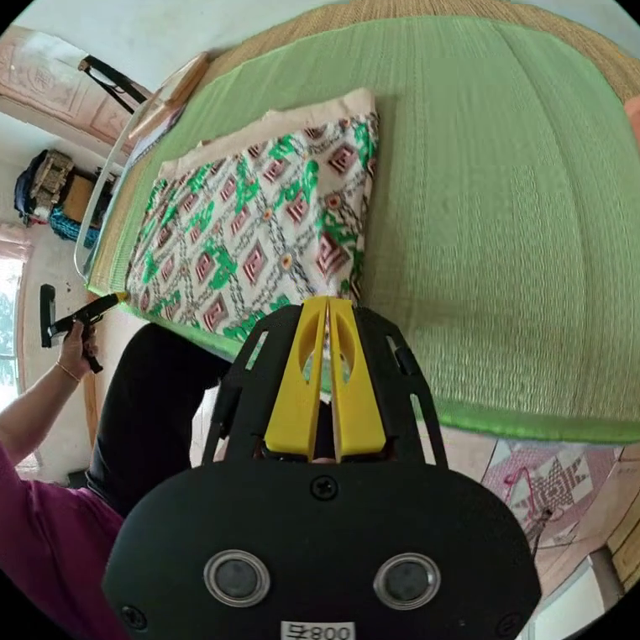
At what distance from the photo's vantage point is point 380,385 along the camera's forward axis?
0.077m

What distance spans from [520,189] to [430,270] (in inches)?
5.41

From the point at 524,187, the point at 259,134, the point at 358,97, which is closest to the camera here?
the point at 524,187

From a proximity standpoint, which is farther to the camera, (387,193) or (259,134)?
(259,134)

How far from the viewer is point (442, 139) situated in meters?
0.199

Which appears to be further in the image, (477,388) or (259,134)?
(259,134)

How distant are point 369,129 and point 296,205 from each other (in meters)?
0.134

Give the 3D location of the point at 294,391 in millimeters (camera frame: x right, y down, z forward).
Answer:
(-8, 23, 75)

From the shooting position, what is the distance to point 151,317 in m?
0.391

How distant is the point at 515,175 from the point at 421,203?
11.4cm

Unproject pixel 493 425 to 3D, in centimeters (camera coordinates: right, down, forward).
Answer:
(14.6, 9.2, 15.6)

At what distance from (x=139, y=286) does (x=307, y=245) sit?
436mm

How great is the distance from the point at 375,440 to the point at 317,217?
0.222 meters

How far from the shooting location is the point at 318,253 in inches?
8.96

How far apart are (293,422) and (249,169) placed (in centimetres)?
38.0

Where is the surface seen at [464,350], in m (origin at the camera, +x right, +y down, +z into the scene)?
(0.123, 0.028, 0.177)

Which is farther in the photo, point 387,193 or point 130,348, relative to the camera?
point 130,348

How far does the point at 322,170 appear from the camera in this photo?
24.2cm

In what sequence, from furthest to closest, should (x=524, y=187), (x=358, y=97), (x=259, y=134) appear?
1. (x=259, y=134)
2. (x=358, y=97)
3. (x=524, y=187)

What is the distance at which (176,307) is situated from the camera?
35.0cm

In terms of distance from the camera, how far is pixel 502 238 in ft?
0.555

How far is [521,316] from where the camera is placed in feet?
0.513

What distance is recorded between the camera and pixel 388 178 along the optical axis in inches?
8.85
